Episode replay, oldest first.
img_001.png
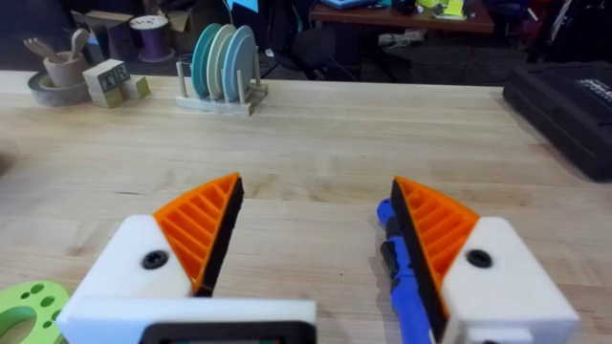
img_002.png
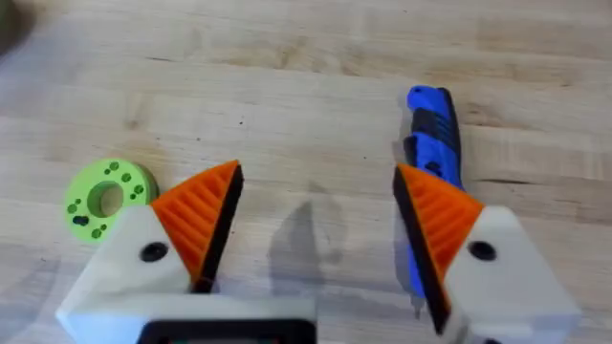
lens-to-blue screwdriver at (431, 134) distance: 33.4 centimeters
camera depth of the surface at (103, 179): 35.8 centimeters
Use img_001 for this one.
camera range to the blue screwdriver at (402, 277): 28.4 centimeters
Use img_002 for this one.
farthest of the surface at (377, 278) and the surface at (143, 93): The surface at (143, 93)
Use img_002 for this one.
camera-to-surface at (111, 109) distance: 40.2 centimeters
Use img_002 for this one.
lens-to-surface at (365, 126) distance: 37.9 centimeters
